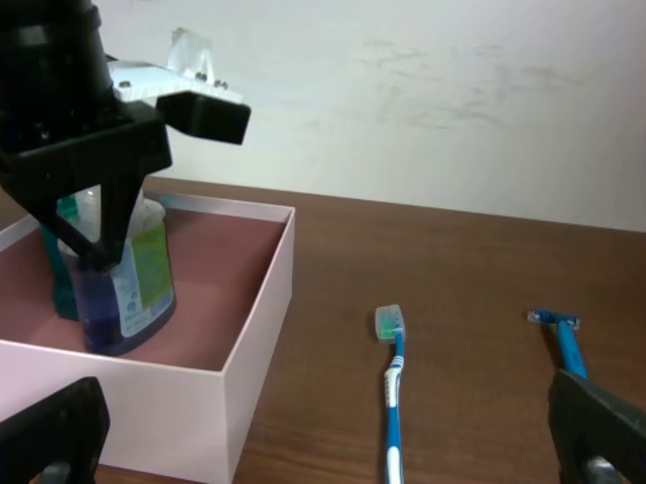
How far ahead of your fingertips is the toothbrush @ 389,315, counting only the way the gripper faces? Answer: Roughly 0.243 m
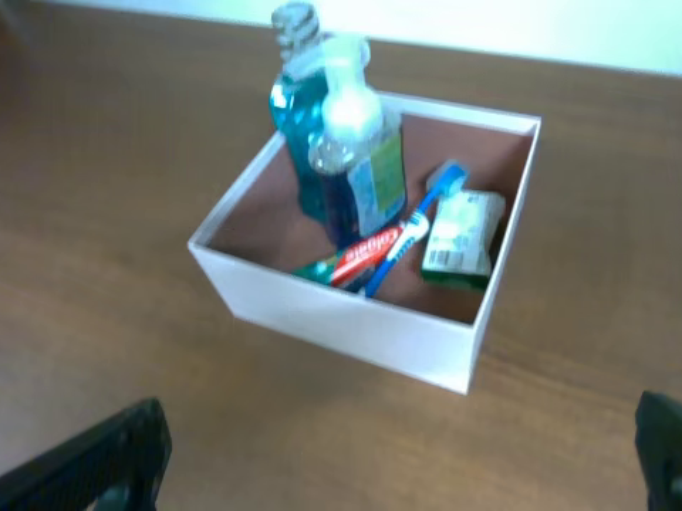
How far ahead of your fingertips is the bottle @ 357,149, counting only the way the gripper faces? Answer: Roughly 0.256 m
